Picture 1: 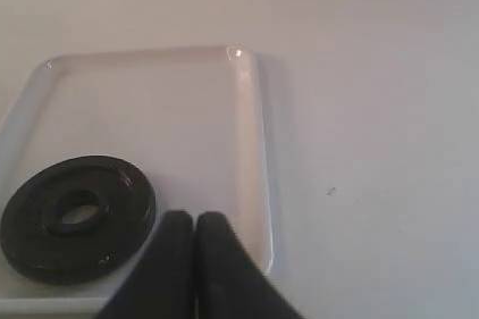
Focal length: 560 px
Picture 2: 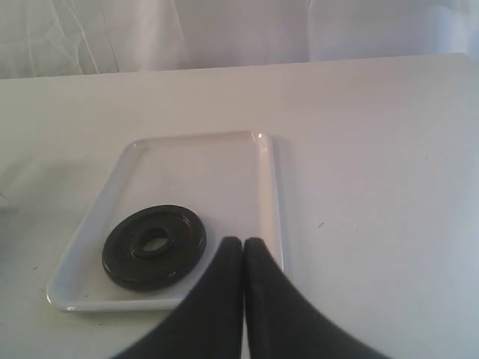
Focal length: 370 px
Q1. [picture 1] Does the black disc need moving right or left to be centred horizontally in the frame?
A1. right

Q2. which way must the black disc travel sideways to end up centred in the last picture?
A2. right

